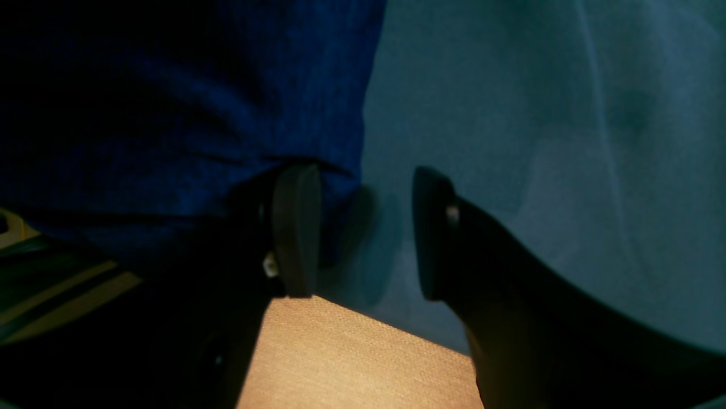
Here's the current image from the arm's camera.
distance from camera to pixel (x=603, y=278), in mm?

Close to 131mm.

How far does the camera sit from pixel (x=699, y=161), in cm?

The camera is 12.0cm from pixel (x=699, y=161).

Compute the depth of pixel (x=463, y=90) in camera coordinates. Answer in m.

Close to 0.121m.

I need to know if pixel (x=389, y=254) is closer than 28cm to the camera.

Yes

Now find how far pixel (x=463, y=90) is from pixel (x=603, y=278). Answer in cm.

Around 9.9cm, point to point.

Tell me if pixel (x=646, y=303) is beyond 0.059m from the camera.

Yes

